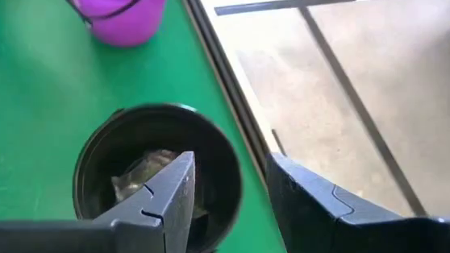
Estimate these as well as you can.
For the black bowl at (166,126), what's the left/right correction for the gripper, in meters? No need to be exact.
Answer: left: 0.06
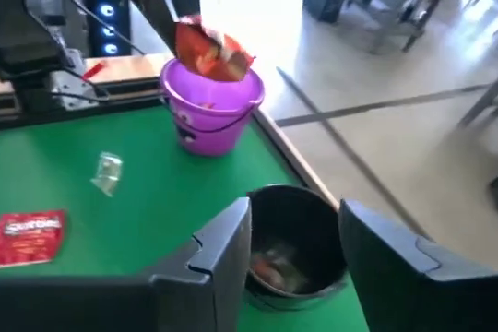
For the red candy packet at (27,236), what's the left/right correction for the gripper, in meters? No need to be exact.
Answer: left: 0.32
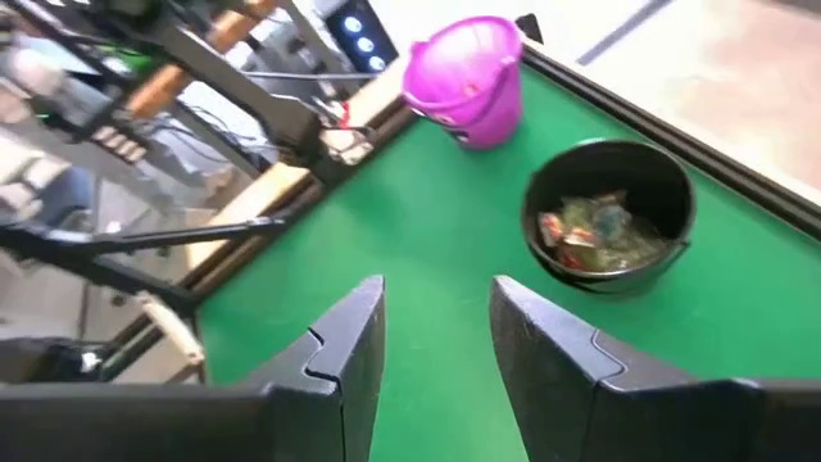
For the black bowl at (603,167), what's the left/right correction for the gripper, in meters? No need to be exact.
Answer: right: 0.19
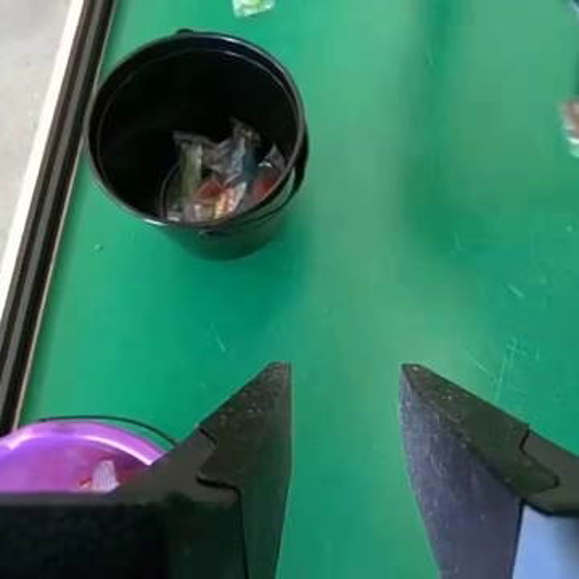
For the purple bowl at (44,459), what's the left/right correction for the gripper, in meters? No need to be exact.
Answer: left: 0.16
